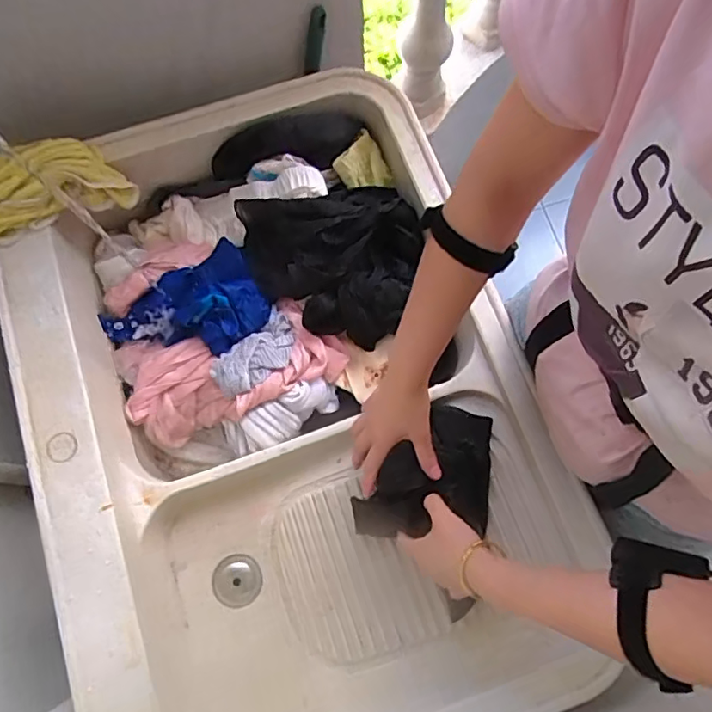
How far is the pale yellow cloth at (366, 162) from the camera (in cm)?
79.7
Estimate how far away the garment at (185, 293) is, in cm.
75.3
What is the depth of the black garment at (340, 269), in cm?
74.3
